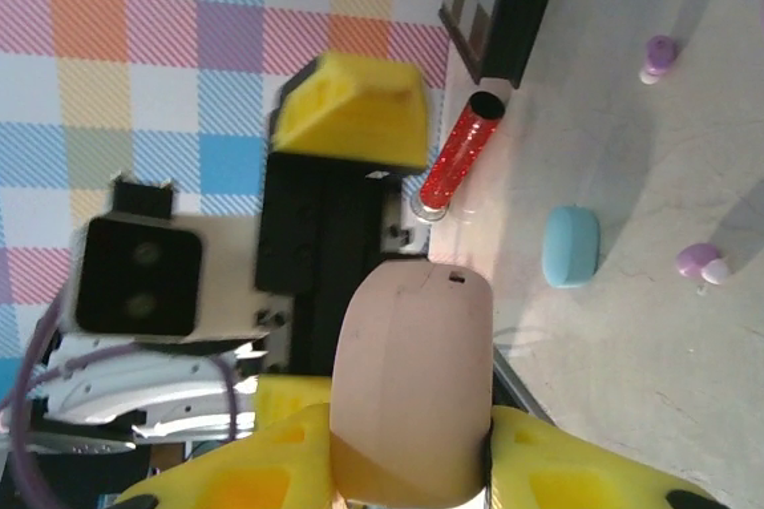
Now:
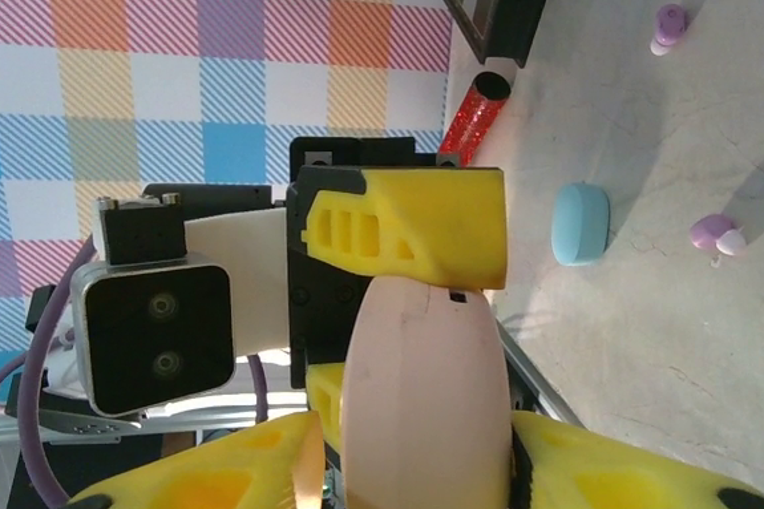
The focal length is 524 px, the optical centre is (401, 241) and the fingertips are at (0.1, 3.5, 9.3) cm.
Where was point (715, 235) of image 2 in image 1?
[700, 264]
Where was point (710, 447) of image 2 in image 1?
[694, 473]
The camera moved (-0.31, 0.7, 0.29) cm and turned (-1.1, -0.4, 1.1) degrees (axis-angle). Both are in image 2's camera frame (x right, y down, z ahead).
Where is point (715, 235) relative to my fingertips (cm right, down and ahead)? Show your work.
In image 1: (700, 264)
Lens distortion: small, but there's too little parallax to triangulate reliably
Depth by eye ≈ 25.8 cm
Right of the camera = (x − centre x) × depth ÷ focal length = (715 − 401) × 25.8 ÷ 524 = 15.5 cm
Down from the camera = (y − centre y) × depth ÷ focal length = (235 − 241) × 25.8 ÷ 524 = -0.3 cm
Offset = (right, down, depth) − fingertips = (15.5, -0.3, 25.8) − (0.1, 3.5, 9.3) = (15.4, -3.8, 16.5) cm
Would the fingertips close on that exact spot? no
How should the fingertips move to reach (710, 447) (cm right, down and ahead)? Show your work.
In image 1: (694, 473)
Lens distortion: small
Corrected for the turn = (694, 473) rotated by (1.1, 0.4, -1.1) degrees = (701, 456)
Disparity in x = 701 − 710 = -9 px, too small to triangulate
Depth by eye ≈ 27.6 cm
Right of the camera ≈ 16.5 cm
Down from the camera ≈ 11.0 cm
Offset = (right, down, depth) − fingertips = (16.5, 11.0, 27.6) − (0.1, 3.5, 9.3) = (16.4, 7.5, 18.3) cm
Would the fingertips close on that exact spot? no
